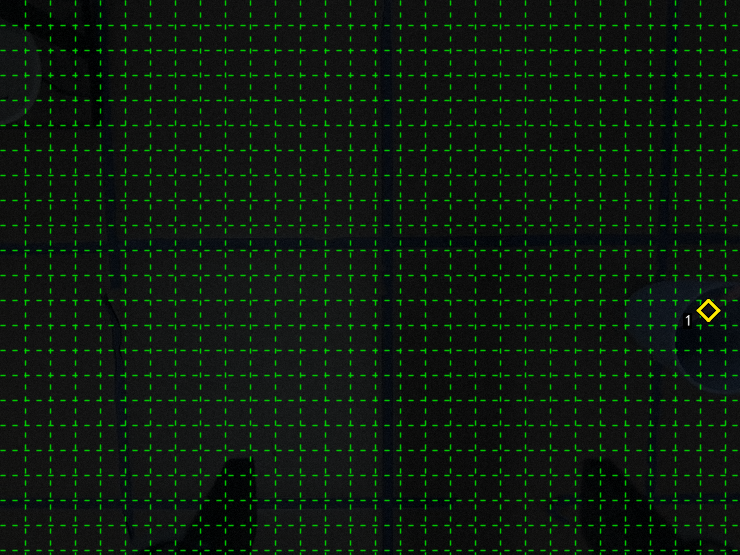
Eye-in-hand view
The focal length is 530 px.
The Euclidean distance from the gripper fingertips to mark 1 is 374 mm.
